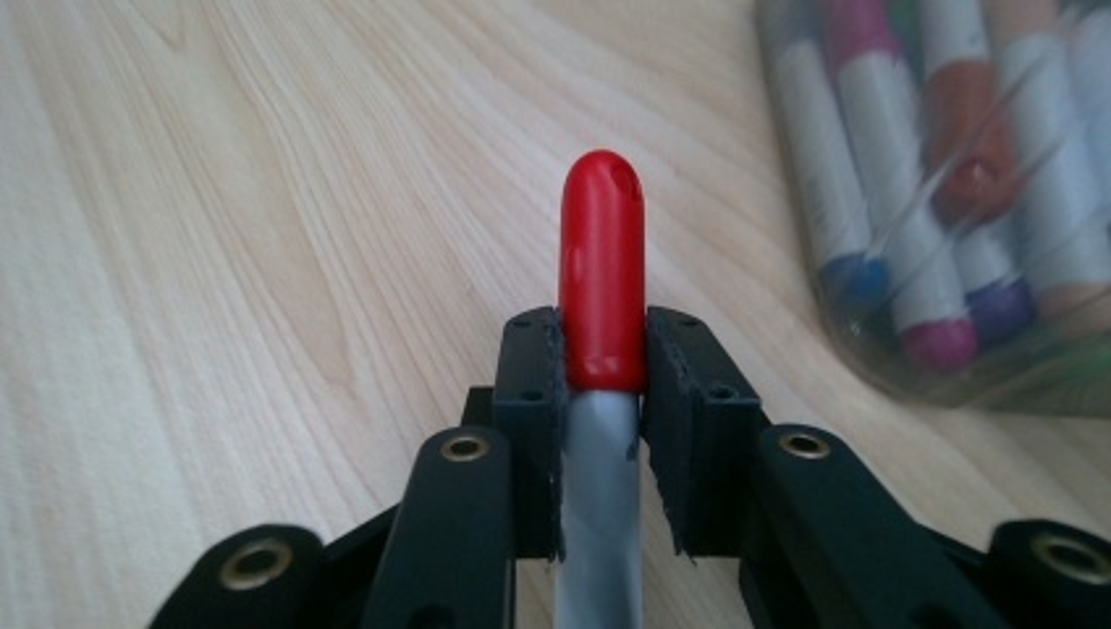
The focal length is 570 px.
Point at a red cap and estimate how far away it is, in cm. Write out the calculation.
Position in the image: (603, 203)
Endpoints: (562, 272), (643, 272)
Apparent size = 643 − 562 = 81 px
Real size ≈ 1.5 cm
Distance = focal length × real size / apparent size = 570 × 1.5 / 81 = 10.6 cm
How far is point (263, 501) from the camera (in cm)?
12.2
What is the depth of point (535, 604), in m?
0.093
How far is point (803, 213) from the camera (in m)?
0.161
